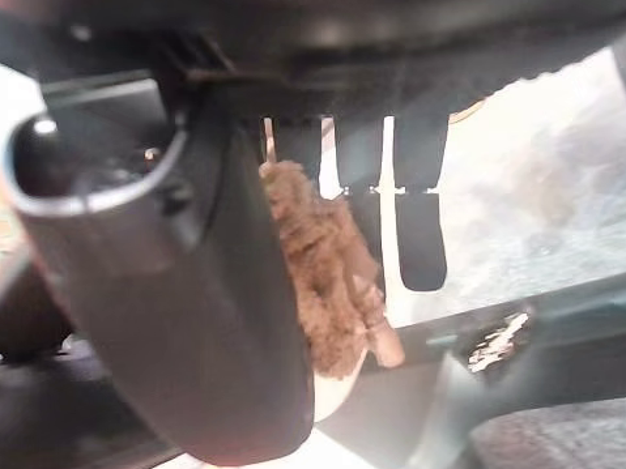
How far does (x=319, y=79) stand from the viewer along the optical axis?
6.0cm

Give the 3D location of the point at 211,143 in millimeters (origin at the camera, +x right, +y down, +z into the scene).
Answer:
(-16, -14, 63)

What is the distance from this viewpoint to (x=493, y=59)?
0.057 meters

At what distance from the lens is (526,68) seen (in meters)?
0.059

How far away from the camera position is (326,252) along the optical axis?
111 millimetres

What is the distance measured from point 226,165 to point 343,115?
2.4 cm

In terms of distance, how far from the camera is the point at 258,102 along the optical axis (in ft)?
0.223

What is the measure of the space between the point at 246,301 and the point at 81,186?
0.108ft

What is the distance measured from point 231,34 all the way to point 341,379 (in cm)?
9.8

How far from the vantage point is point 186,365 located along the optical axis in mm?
78

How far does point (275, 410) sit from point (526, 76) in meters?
0.085

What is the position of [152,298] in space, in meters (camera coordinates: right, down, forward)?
(-0.027, 0.011, 0.066)

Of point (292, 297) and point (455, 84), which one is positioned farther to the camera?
point (292, 297)

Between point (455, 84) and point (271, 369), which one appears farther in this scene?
point (271, 369)

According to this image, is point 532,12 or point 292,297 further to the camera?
point 292,297

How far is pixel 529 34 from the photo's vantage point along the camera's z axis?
0.175ft

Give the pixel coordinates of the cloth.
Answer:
(318, 273)

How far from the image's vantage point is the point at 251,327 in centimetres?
7.8
